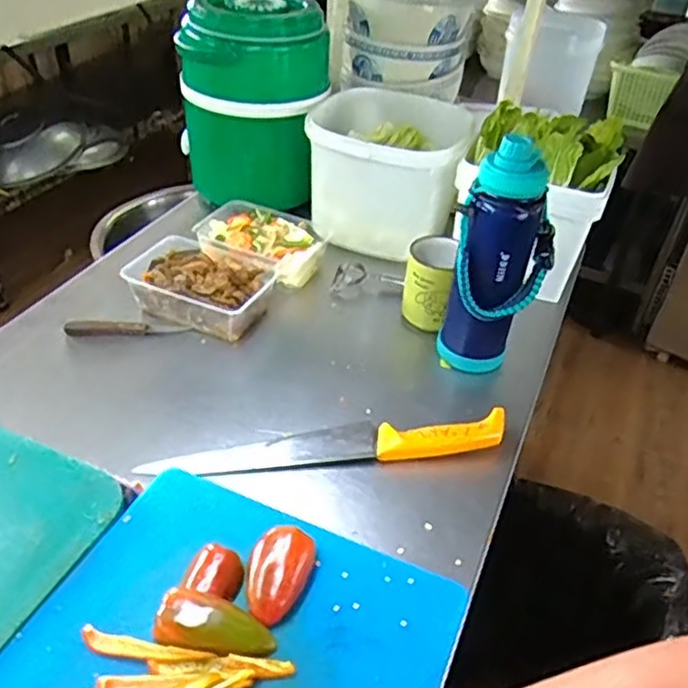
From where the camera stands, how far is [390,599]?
550mm

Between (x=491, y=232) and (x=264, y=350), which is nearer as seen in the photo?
(x=491, y=232)

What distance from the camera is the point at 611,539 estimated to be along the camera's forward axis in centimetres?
99.6

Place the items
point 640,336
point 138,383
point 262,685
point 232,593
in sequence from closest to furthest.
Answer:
point 262,685
point 232,593
point 138,383
point 640,336

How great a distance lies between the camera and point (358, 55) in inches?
41.34

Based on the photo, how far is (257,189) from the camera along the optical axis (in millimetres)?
1050

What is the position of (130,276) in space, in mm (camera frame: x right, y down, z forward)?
(-257, -81, 821)

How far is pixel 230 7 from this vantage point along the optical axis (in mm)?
940

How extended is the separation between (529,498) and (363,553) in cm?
52.4

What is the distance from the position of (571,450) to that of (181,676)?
1.46 m

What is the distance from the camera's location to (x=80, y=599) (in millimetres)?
530

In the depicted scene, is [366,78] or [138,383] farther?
[366,78]

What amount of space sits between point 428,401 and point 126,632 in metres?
0.40

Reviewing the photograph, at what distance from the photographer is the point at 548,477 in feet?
5.54

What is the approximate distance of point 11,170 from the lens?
2.12 metres

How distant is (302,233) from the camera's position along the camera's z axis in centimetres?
91.8

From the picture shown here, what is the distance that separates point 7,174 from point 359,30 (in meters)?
1.51

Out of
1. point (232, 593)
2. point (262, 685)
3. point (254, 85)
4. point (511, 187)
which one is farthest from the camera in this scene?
point (254, 85)

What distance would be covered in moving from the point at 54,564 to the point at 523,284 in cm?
52.2

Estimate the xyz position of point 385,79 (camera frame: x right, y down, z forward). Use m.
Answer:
(0.064, -0.407, 1.058)

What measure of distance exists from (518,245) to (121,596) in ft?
1.63

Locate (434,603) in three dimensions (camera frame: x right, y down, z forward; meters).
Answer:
(0.073, 0.208, 0.544)

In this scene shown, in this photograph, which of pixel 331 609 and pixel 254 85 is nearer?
pixel 331 609
